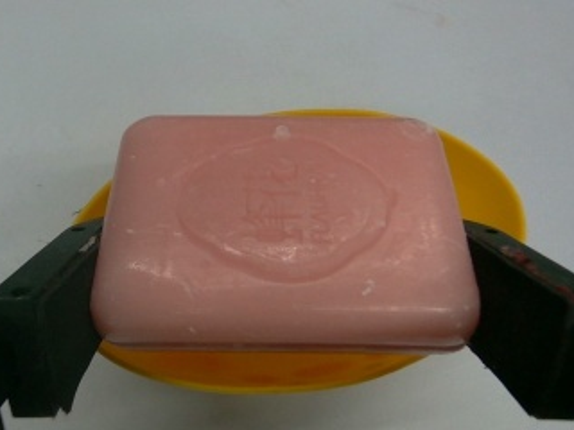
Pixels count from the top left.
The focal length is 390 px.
So how far away from us is the pink soap bar in this picture?
=> around 7.4 cm
Next: overall length of the pink soap bar.
=> around 7.2 cm
Please work out how wide the pink soap bar is.
=> around 4.9 cm
At what distance from the camera does the shallow yellow plastic dish appear?
=> around 9.9 cm
